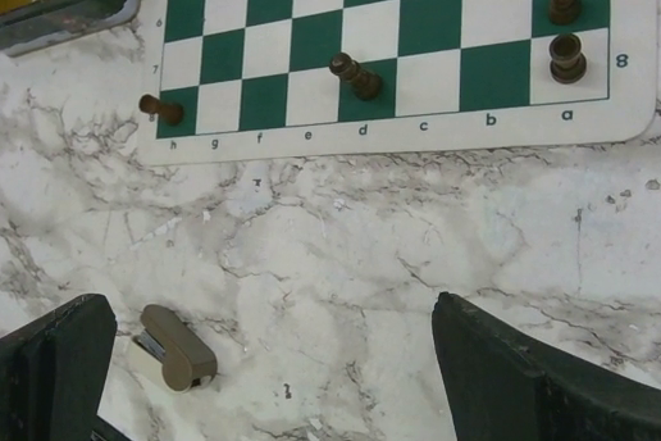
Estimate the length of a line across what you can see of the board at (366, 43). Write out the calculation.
Real span ~ 33.6 cm
Opposite edges: (145, 43), (656, 43)
Span in the image = 656 - 145 = 511 px
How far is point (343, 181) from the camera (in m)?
0.344
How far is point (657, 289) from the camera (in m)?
0.261
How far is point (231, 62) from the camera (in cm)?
39.1
